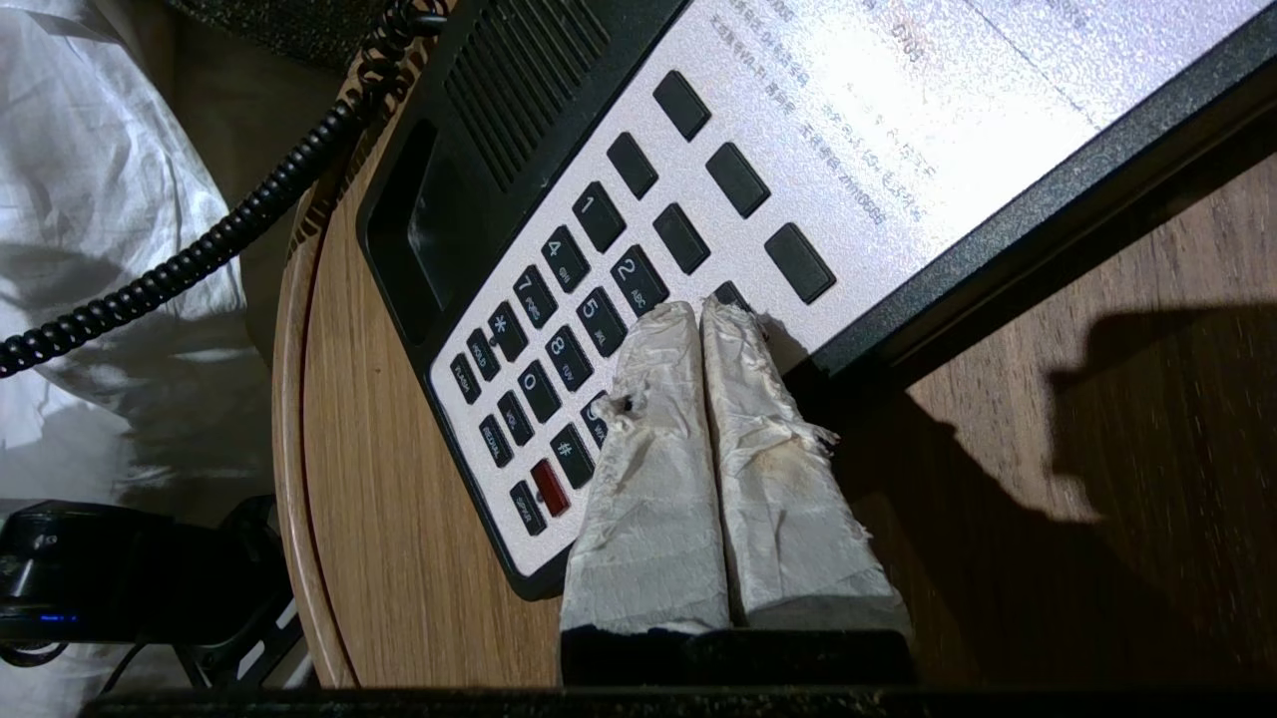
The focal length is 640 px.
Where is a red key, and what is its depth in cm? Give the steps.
Pixel: (543, 475)
Edges: (537, 463), (561, 512)
Size in pixels = √((561 - 537)² + (512 - 463)²) = 55 px
Real size ≈ 1.6 cm
Distance from the camera = focal length × real size / size in pixels = 640 × 1.6 / 55 = 18.6 cm
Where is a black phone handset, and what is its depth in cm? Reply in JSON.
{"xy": [211, 247], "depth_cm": 29.1}
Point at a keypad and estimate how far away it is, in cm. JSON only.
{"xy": [636, 277], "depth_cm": 15.9}
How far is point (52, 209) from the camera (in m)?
0.39
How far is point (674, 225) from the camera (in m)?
0.15
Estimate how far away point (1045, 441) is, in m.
0.14
